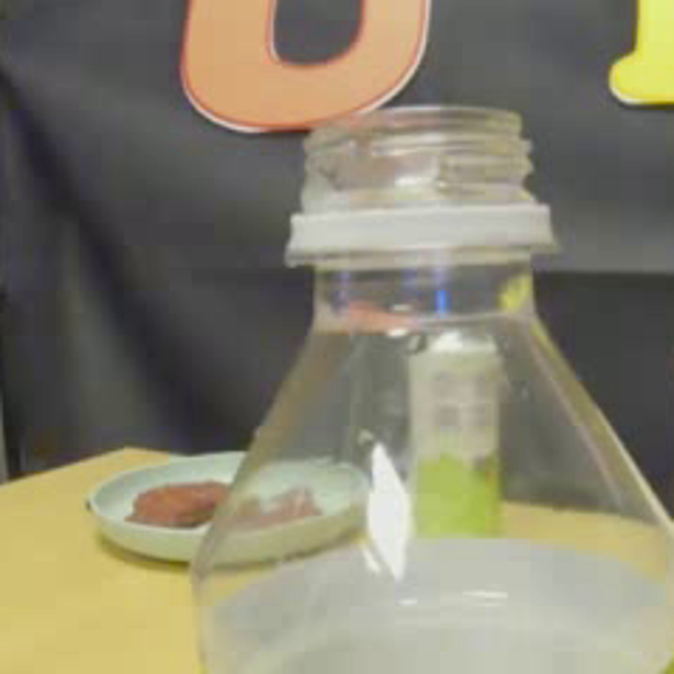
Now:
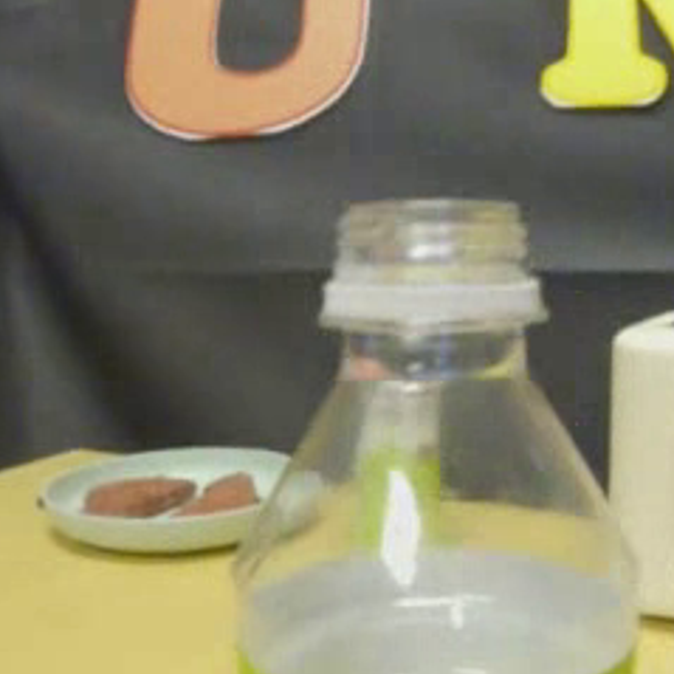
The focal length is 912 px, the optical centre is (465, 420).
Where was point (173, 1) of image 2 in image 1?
out of view
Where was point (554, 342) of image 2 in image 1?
[611, 336]
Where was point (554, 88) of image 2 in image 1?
[622, 83]
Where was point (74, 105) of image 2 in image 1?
[130, 98]
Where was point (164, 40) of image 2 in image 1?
[221, 32]
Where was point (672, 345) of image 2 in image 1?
out of view
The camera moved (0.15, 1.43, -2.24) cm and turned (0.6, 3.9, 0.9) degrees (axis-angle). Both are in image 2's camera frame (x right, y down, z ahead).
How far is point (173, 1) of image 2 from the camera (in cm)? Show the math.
Same point in image 1: out of view, so can't triangulate
Depth: about 84.8 cm
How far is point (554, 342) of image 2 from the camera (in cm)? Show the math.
Same point in image 1: (611, 336)
Lens distortion: too large to triangulate
Depth: about 76.0 cm
